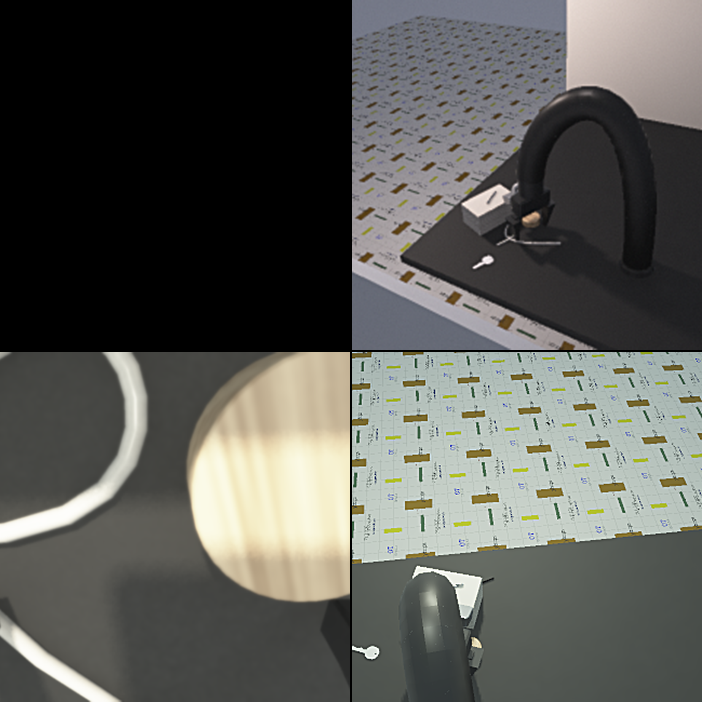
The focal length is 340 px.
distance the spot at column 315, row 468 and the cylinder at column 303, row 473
0.002m
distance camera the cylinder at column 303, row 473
0.066m
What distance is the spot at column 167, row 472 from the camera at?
0.086m
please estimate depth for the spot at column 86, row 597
0.101m
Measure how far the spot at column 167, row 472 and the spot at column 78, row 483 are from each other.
0.023m
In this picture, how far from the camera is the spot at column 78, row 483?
0.086m
